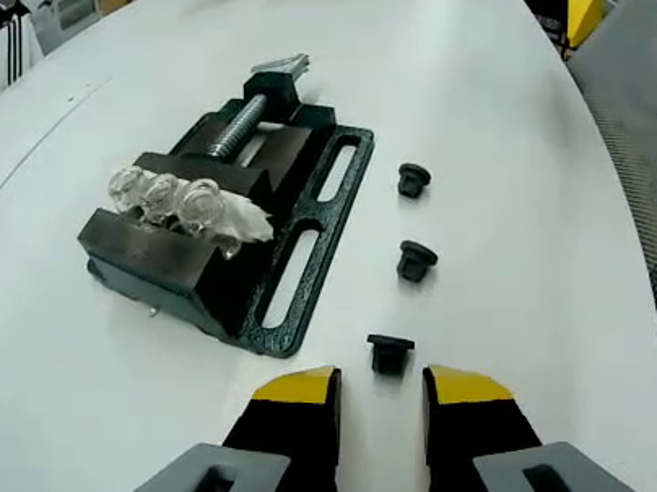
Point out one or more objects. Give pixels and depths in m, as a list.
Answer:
- end stopper [391, 353]: 0.132 m

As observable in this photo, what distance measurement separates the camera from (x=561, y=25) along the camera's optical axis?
1884mm

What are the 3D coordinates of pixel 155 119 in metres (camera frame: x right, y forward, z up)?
(-0.165, 0.276, 0.113)

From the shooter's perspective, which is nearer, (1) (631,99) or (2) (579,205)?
(2) (579,205)

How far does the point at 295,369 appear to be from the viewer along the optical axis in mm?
142

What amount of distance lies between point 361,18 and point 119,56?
399 mm

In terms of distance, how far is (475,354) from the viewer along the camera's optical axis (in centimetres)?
13.6

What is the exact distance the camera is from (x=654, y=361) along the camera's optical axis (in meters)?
0.112

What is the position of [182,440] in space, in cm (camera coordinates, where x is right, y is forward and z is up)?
(-6.6, 12.3, -8.5)

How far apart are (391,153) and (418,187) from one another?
0.042 meters

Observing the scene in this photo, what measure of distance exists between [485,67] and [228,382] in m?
0.360

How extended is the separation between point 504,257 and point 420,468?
114 mm

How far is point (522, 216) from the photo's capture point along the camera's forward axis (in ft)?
0.585

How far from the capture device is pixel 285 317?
0.492 ft

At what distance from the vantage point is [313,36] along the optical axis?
1.190 ft

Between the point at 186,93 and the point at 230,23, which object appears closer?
the point at 186,93

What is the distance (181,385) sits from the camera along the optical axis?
0.456ft

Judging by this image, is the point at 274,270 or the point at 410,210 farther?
the point at 410,210
